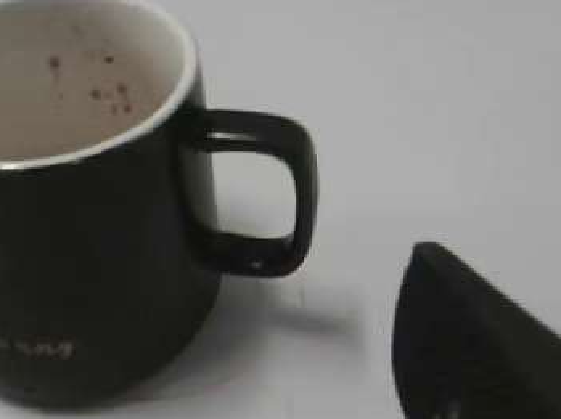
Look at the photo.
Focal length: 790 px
Would a leftward swipe starting at the handle, as seen by the camera, head toward the black mug?

yes

Would shifting the gripper slightly rightward, as seen by the camera, bring it nearer to the black mug?

no

